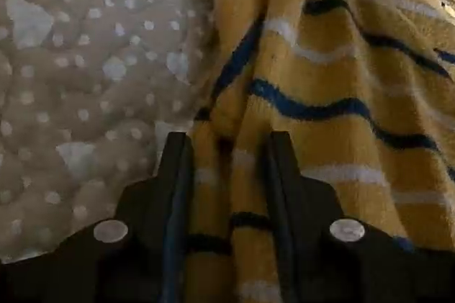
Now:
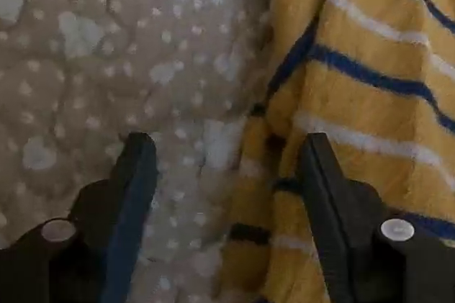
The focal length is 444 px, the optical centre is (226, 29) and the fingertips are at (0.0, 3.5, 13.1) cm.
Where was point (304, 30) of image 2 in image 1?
[246, 32]
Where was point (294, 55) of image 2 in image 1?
[239, 58]
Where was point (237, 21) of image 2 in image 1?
[187, 18]
